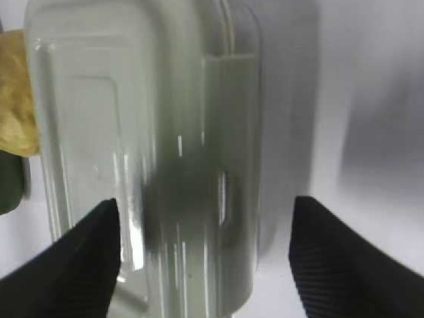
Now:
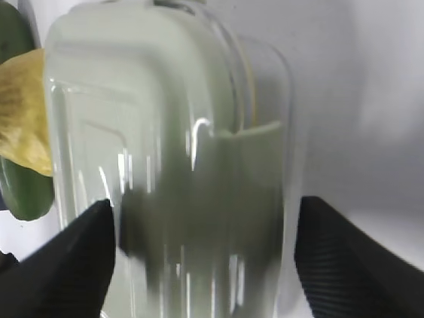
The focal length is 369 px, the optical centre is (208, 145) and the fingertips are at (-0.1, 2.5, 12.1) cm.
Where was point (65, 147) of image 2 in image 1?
[51, 107]
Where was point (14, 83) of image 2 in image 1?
out of view
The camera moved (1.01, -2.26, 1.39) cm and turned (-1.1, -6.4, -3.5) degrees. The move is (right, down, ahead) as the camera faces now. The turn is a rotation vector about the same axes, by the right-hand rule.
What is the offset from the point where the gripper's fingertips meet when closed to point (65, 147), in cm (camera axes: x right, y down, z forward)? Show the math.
Same point in image 1: (51, 107)
Lens distortion: small
Corrected for the turn = (51, 107) rotated by (1.1, 6.4, 3.5) degrees = (100, 94)
Parallax in y = 94 − 147 = -53 px
Pixels from centre = 94 − 145 = -51 px
Depth = (focal length × move down − pixels from centre × move ahead) / parallax = (369 × (-2.26) − (-51) × 1.39) / (-53) = (-833.94 − (-70.89)) / (-53) = -763.05 / (-53) = 14.4 cm
Right of the camera = (x − centre x) × depth / focal length = (65 − 208) × 14.4 / 369 = -5.6 cm
Down from the camera = (y − centre y) × depth / focal length = (147 − 145) × 14.4 / 369 = 0.1 cm
Offset = (right, down, depth) − fingertips = (-5.6, 0.1, 14.4) − (-0.1, 2.5, 12.1) = (-5.5, -2.4, 2.3) cm
Would closing now pinch that exact spot? no
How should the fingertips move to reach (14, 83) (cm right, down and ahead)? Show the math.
Same point in image 1: out of view, so can't triangulate
Depth by eye ≈ 19.5 cm
Right of the camera ≈ -10.1 cm
Down from the camera ≈ -3.2 cm
Offset = (right, down, depth) − fingertips = (-10.1, -3.2, 19.5) − (-0.1, 2.5, 12.1) = (-10.0, -5.7, 7.4) cm
Would closing now pinch that exact spot? no
